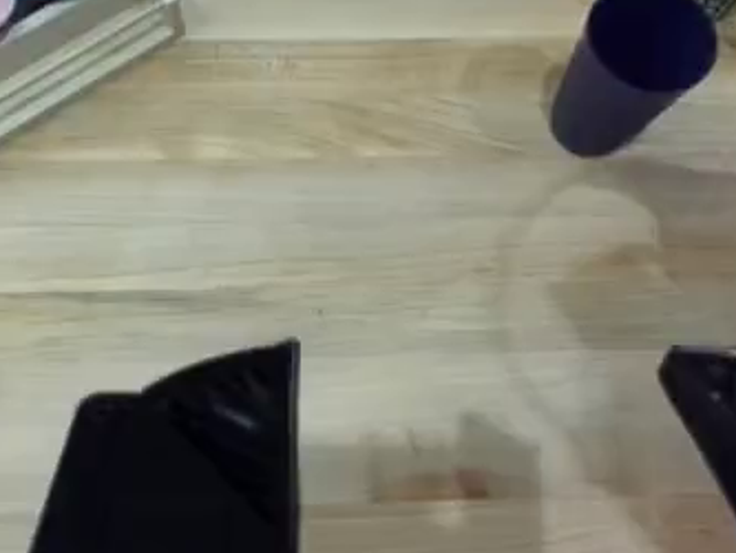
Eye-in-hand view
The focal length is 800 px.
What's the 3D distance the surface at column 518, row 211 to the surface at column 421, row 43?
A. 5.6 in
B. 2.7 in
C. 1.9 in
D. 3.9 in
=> A.
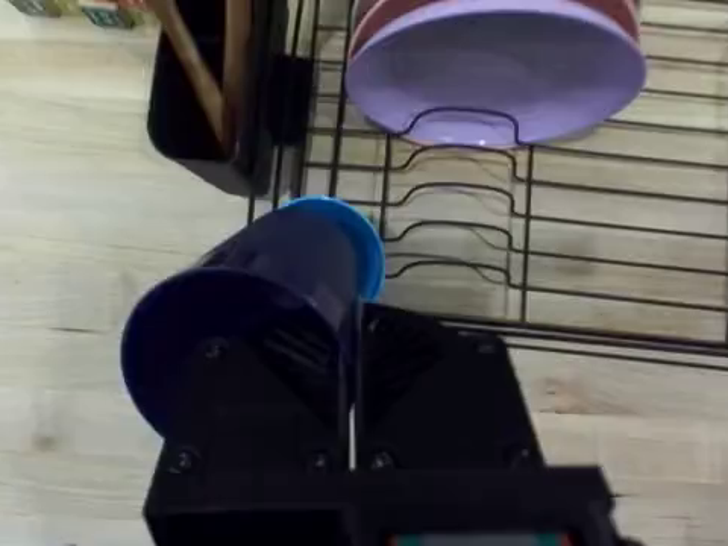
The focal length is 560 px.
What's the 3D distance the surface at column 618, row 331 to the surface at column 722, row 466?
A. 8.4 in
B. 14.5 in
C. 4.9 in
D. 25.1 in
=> C.
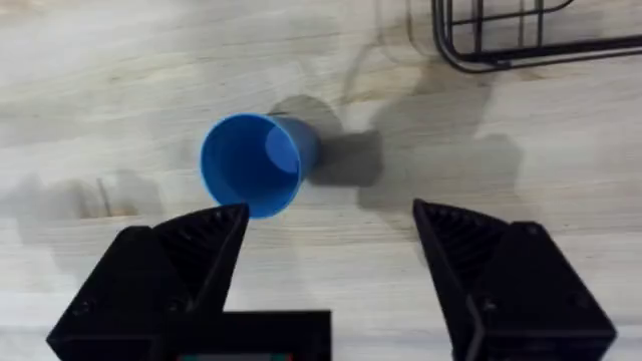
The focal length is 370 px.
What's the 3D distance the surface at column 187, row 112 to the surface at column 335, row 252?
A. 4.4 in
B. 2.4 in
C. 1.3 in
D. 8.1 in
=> D.
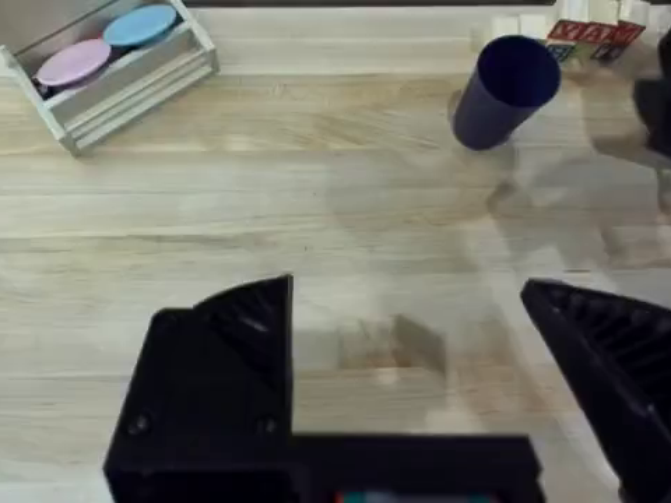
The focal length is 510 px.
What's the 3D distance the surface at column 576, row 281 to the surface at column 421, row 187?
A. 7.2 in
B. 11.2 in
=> A.
